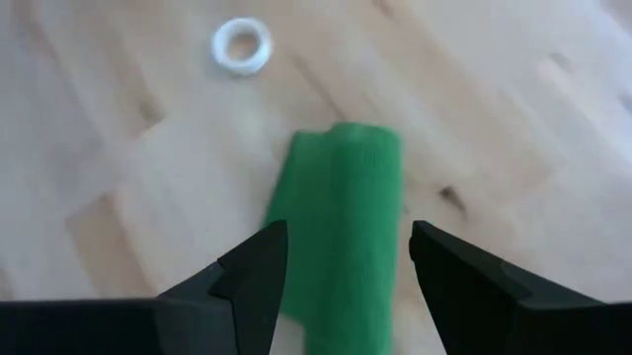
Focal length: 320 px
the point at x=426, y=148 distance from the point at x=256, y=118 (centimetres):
10.5
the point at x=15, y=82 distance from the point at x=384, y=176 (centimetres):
25.6
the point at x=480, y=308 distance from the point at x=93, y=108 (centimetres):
24.3
